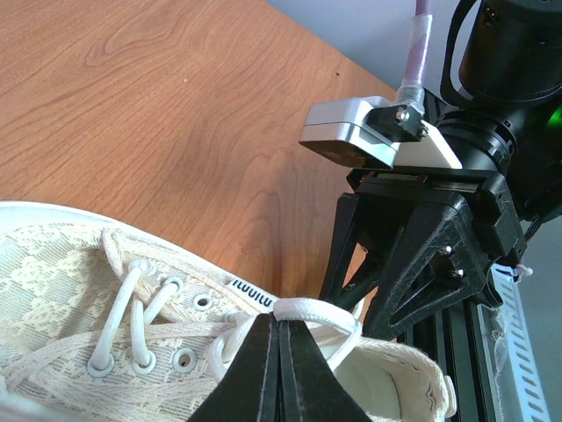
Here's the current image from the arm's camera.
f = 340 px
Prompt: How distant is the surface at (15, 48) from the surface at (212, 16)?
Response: ~228 millimetres

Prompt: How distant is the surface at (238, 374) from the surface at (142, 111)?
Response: ~262 millimetres

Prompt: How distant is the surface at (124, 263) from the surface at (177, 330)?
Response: ~40 millimetres

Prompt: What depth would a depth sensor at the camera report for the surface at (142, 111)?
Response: ~276 millimetres

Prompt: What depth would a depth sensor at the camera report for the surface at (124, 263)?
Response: ~154 millimetres

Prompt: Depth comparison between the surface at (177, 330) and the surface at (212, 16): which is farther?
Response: the surface at (212, 16)

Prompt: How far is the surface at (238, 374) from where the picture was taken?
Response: ~61 millimetres

